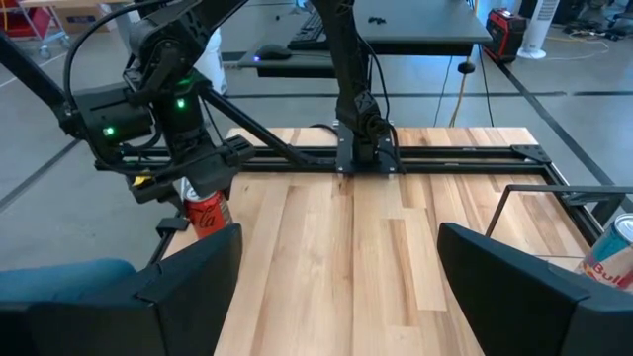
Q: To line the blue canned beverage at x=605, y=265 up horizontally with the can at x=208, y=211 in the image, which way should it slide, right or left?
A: left
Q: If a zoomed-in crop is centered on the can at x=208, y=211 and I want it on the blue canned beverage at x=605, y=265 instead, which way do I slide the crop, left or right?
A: right
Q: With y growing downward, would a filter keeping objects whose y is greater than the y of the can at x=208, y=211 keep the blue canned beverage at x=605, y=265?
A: yes
